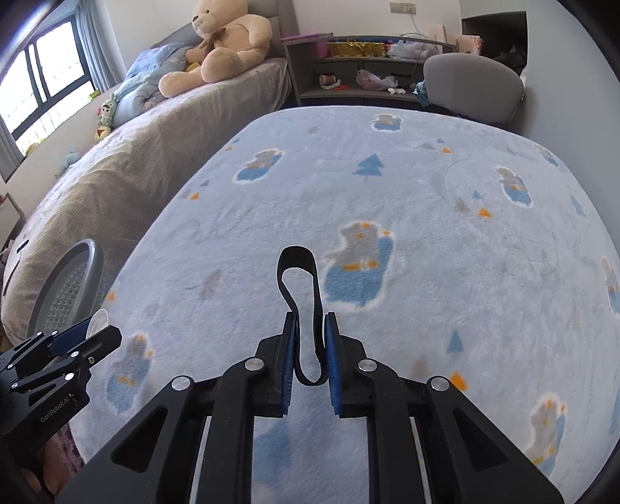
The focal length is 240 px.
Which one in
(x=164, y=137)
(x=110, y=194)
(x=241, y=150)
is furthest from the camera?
(x=164, y=137)

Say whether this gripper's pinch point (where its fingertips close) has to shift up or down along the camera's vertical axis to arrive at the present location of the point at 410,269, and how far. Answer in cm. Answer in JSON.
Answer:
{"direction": "up", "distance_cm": 2.9}

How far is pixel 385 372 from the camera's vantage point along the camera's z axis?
2.80 inches

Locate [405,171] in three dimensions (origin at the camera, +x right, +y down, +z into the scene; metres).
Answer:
(0.111, -0.103, 0.249)

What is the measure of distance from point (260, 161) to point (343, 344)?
0.293 metres

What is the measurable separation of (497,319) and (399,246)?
0.102 m

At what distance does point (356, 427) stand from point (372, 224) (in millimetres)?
163

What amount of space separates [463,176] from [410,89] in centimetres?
107.7

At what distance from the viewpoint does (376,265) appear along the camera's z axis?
18.1 centimetres

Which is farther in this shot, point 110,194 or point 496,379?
point 110,194

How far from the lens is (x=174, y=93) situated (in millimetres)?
927

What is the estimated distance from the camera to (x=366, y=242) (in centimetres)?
19.6

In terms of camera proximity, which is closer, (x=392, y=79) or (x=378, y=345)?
(x=378, y=345)

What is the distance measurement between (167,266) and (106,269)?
0.505 m

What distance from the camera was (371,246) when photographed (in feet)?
0.631

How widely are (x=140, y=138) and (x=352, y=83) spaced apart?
1.131 metres

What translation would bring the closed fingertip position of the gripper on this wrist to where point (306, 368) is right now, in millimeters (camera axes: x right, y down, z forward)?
(-4, 33, 14)

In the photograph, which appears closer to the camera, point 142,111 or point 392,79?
point 392,79

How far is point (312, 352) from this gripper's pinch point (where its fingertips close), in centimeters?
3.1

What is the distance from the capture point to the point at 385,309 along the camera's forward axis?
0.518ft

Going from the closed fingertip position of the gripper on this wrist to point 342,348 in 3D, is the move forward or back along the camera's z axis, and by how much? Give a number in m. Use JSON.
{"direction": "back", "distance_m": 0.041}

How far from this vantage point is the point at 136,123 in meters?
0.669

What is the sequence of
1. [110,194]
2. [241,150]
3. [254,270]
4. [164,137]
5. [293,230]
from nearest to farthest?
[254,270], [293,230], [241,150], [110,194], [164,137]

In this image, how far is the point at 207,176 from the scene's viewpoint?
1.036 ft

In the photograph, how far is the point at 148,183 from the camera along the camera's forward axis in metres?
0.587

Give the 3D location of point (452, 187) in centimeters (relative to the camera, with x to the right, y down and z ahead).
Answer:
(15.7, -8.0, 22.3)

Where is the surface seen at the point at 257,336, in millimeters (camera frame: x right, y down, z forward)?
(-38, 55, 161)
